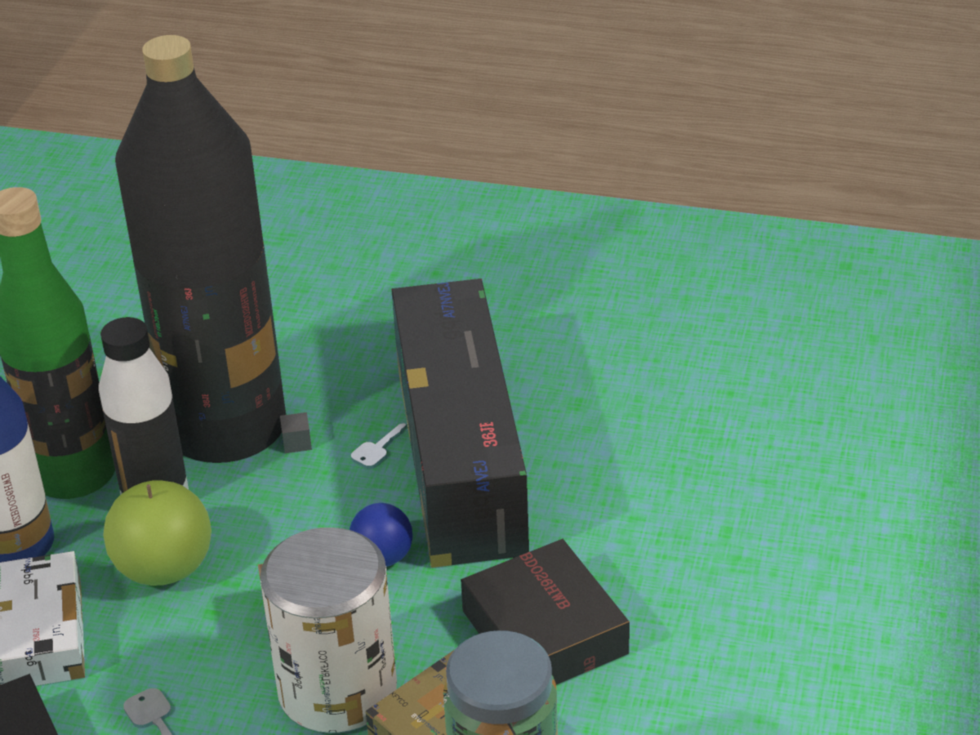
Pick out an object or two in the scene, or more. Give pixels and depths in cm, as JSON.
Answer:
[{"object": "ball", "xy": [385, 530], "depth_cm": 131.3}, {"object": "box", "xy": [460, 424], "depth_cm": 133.5}]

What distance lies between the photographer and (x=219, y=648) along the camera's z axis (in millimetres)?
1289

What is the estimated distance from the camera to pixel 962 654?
4.144ft

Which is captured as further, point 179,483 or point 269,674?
point 179,483

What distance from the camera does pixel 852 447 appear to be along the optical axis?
1.41 m

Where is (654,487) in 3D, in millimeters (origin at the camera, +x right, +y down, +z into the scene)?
(113, 83, 1390)

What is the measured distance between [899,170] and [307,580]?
5.928 feet

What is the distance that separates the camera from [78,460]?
1.38 meters

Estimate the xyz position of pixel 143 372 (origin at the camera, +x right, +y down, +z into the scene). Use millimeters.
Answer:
(-226, 3, 1315)

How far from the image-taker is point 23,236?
1.28 m

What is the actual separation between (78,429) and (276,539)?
15.4 centimetres

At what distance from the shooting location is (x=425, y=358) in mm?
1388

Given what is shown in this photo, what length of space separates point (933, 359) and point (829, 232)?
0.564 ft

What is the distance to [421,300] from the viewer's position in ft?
4.72

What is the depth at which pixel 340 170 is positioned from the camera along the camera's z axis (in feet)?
5.59

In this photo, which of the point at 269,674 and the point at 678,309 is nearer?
the point at 269,674

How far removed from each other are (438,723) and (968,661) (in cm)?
33.5

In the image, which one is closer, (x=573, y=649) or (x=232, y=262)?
(x=573, y=649)
